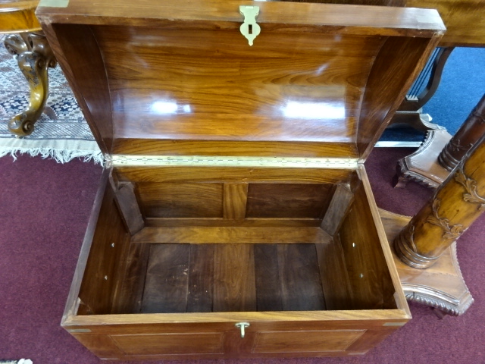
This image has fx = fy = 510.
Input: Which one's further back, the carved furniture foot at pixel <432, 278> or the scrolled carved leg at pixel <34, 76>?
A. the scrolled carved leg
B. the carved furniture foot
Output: A.
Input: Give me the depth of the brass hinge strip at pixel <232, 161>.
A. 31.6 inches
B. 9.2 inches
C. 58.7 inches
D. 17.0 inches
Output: C.
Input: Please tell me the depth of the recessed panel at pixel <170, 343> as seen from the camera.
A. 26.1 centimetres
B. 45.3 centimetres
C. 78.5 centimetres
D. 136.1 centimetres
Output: D.
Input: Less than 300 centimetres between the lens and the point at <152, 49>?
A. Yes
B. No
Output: A.
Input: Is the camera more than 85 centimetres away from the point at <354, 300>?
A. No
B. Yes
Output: B.
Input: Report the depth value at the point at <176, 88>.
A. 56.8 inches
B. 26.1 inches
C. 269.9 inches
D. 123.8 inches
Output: A.
